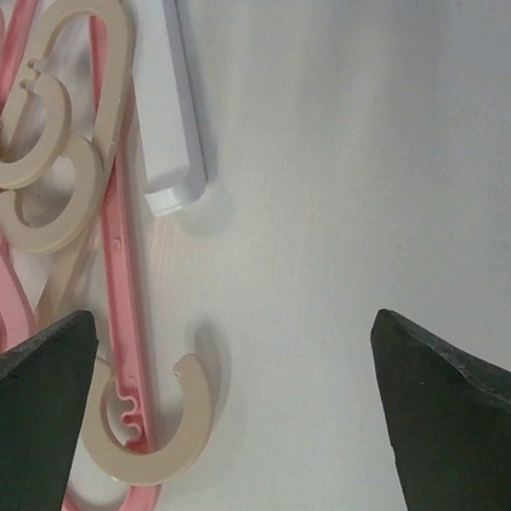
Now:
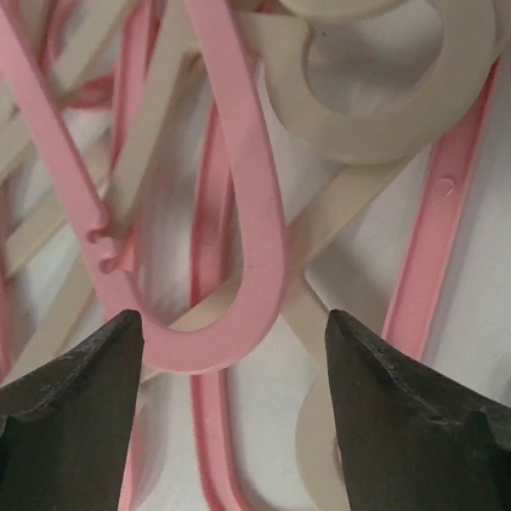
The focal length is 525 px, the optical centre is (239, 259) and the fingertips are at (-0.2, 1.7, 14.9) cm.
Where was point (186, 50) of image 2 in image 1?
out of view
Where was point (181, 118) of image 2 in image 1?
out of view
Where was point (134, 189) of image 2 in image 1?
out of view
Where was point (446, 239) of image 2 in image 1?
[127, 275]
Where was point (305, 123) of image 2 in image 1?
[25, 241]
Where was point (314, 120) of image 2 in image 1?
[30, 237]
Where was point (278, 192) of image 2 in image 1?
[21, 289]
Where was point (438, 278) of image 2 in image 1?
[130, 296]
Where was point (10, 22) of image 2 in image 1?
out of view
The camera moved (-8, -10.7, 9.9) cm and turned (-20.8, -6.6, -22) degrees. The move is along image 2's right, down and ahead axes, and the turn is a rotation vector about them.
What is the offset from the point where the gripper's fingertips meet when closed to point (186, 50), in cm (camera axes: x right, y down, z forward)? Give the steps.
Same point in image 1: out of view, so can't triangulate
Depth by eye ≈ 20.8 cm
Right of the camera = (x - centre x) · depth / focal length = (186 - 239) · 20.8 / 525 = -2.1 cm
Down from the camera = (y - centre y) · depth / focal length = (50 - 259) · 20.8 / 525 = -8.3 cm
From the fingertips = (right, down, depth) - fingertips = (-2.1, -8.3, 20.8) - (-0.2, 1.7, 14.9) = (-1.9, -10.0, 5.9) cm
Between the fingers? no
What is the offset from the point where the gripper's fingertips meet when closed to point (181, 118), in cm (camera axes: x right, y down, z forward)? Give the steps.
Same point in image 1: out of view, so can't triangulate
Depth by eye ≈ 23.0 cm
Right of the camera = (x - centre x) · depth / focal length = (181 - 239) · 23.0 / 525 = -2.5 cm
Down from the camera = (y - centre y) · depth / focal length = (118 - 259) · 23.0 / 525 = -6.2 cm
From the fingertips = (right, down, depth) - fingertips = (-2.5, -6.2, 23.0) - (-0.2, 1.7, 14.9) = (-2.3, -7.9, 8.1) cm
Between the fingers? no
